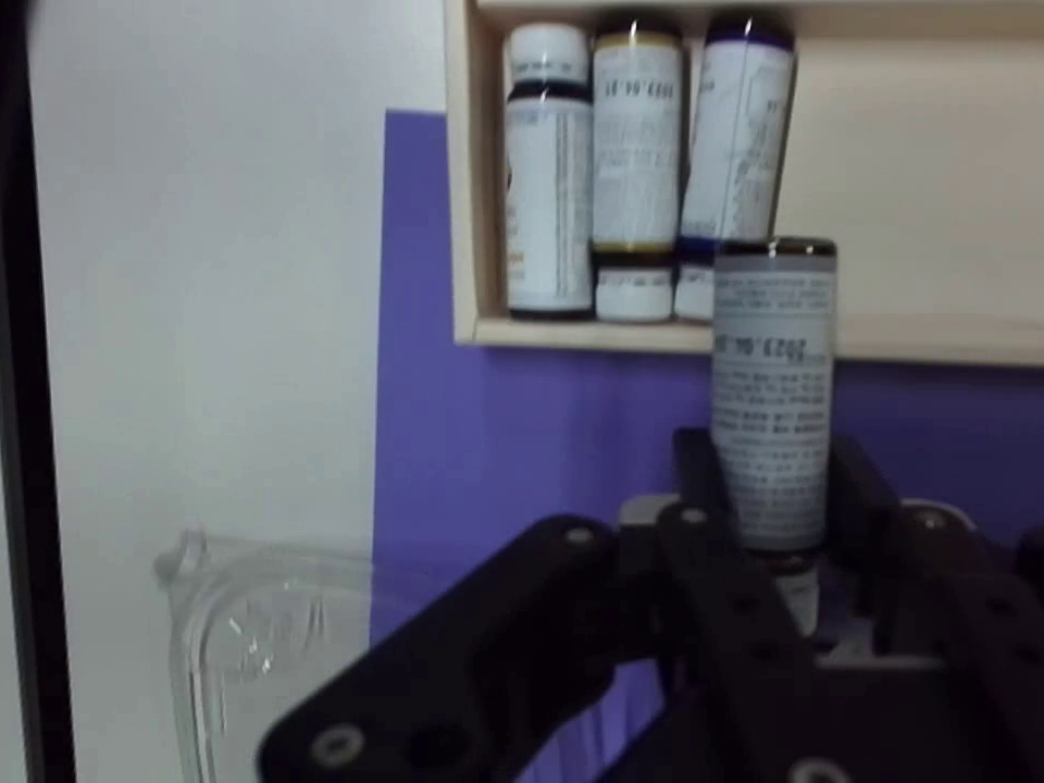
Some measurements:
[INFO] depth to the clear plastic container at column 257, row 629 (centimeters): 27.1
